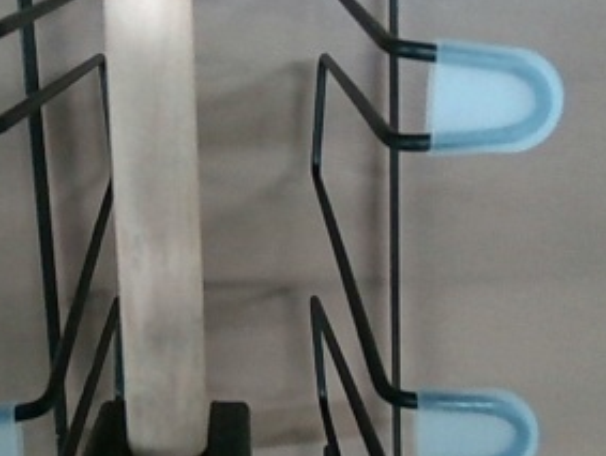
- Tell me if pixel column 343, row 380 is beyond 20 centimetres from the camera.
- Yes.
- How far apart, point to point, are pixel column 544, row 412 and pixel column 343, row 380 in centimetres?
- 8.5 centimetres.
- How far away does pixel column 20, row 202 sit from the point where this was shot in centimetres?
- 31.0 centimetres.
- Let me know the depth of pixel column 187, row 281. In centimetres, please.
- 13.0 centimetres.
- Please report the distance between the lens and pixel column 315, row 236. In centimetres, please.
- 32.6 centimetres.
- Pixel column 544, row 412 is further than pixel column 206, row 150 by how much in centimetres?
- 4.9 centimetres.
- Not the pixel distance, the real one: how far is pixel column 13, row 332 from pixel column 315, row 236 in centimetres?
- 12.5 centimetres.
